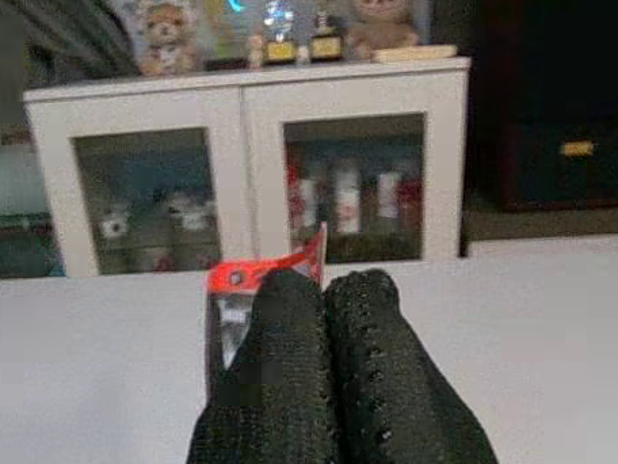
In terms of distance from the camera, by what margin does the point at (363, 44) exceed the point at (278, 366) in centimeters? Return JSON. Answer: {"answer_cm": 109.6}
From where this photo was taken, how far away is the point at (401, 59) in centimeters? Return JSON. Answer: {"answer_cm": 100.4}
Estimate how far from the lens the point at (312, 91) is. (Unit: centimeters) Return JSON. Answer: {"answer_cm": 92.4}
